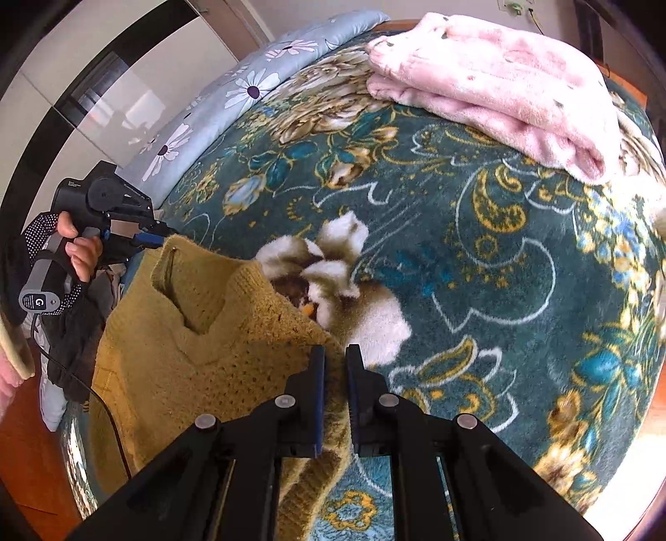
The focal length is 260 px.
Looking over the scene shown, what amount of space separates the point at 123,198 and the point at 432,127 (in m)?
0.338

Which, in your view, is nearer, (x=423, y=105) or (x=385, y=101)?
(x=423, y=105)

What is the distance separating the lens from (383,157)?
0.220 meters

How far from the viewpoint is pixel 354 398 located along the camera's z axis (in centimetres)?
8.2

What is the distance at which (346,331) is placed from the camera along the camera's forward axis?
0.561 ft

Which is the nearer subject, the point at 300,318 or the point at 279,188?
the point at 300,318

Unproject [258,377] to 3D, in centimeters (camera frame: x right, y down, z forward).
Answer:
(-4.1, 5.1, 13.2)

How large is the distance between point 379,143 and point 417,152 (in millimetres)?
47

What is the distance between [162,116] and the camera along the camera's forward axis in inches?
42.15

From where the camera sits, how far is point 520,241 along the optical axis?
14.0 cm

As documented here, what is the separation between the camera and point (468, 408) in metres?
0.120

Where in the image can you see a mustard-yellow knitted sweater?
[174,353]

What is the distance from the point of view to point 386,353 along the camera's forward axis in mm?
153

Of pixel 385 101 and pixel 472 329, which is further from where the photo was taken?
pixel 385 101

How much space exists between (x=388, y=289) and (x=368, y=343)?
0.039 metres

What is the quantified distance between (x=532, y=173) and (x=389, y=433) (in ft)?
0.727

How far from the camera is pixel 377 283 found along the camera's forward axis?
17.6cm

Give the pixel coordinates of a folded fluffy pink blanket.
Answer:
(498, 88)

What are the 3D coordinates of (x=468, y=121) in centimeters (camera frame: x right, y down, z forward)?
(13.0, -15.7, 18.0)
